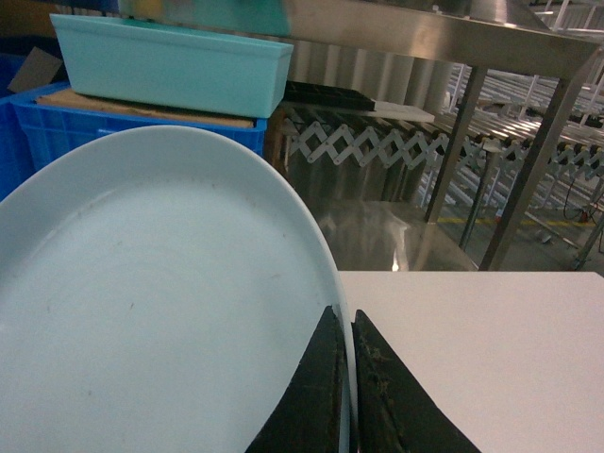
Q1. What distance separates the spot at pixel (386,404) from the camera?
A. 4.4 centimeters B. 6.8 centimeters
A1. B. 6.8 centimeters

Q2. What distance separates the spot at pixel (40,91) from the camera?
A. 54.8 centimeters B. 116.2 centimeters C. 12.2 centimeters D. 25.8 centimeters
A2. A. 54.8 centimeters

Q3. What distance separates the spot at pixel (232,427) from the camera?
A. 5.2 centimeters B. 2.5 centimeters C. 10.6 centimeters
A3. C. 10.6 centimeters

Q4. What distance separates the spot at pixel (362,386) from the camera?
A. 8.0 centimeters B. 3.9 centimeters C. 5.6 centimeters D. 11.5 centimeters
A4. A. 8.0 centimeters

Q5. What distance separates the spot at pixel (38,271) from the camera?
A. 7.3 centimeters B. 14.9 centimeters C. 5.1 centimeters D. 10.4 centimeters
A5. B. 14.9 centimeters

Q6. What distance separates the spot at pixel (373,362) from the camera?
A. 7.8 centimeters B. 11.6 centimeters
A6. A. 7.8 centimeters

